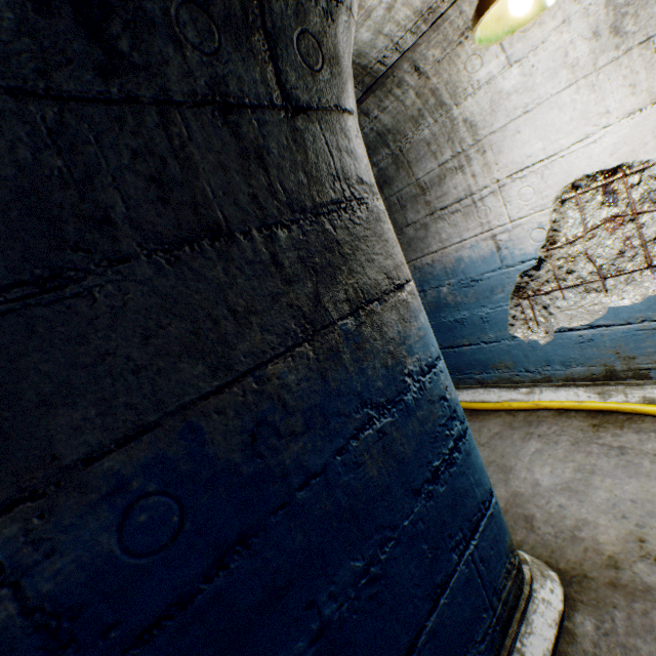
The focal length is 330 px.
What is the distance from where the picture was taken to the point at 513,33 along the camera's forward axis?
1.73 metres

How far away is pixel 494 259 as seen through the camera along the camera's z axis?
280cm

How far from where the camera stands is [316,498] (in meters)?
0.87

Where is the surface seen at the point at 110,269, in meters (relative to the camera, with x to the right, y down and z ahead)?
(-0.44, -0.12, 0.66)

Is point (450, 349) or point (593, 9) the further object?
point (450, 349)

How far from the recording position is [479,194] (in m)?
2.69

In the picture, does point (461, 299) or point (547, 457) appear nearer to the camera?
point (547, 457)

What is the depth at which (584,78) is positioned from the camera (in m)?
2.02

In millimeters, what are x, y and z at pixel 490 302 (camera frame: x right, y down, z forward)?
(1469, -227, 2965)

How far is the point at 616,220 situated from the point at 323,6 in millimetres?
2252

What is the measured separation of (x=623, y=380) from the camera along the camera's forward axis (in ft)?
8.18

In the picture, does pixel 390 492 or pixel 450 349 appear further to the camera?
pixel 450 349

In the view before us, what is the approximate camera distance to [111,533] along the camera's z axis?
1.96 feet

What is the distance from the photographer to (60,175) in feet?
2.07

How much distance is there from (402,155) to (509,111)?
0.87m

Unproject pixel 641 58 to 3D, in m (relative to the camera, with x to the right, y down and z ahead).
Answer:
(1.76, -1.52, 1.85)

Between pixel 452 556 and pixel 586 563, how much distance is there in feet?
3.15

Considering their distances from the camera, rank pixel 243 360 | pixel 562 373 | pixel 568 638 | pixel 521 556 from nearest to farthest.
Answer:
pixel 243 360, pixel 568 638, pixel 521 556, pixel 562 373

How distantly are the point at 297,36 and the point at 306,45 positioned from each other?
4 cm

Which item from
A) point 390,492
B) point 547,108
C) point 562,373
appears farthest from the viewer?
point 562,373

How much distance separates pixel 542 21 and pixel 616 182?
108 cm

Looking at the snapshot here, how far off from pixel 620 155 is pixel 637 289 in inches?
34.8

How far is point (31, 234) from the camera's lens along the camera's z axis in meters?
0.59
